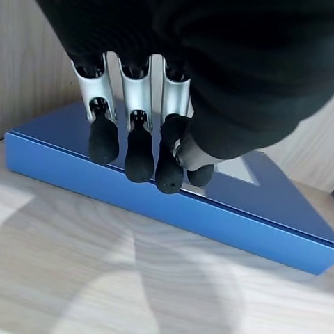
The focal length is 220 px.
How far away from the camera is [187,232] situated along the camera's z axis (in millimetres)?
190

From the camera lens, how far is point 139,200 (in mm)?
187

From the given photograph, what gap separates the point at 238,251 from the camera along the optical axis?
0.195 m

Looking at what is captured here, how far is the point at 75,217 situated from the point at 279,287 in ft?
0.563

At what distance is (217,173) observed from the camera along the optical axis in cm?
24.2

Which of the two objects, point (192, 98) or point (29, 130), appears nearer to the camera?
point (192, 98)

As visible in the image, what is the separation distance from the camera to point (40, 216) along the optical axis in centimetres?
14.6

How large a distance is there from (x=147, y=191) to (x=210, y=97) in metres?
0.131

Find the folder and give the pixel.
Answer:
(183,212)

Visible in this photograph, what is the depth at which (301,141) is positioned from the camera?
0.392m

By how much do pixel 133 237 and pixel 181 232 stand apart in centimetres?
4.6

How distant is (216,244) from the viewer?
0.624 feet

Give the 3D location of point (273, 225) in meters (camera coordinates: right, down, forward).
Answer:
(0.093, 0.052, 0.194)

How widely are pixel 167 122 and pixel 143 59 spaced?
0.046 metres

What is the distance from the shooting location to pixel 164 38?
6.4 centimetres

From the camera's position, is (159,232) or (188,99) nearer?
(188,99)

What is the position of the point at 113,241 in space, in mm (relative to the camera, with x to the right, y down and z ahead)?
(-38, 54, 152)

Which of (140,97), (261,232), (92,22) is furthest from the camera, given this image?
(261,232)
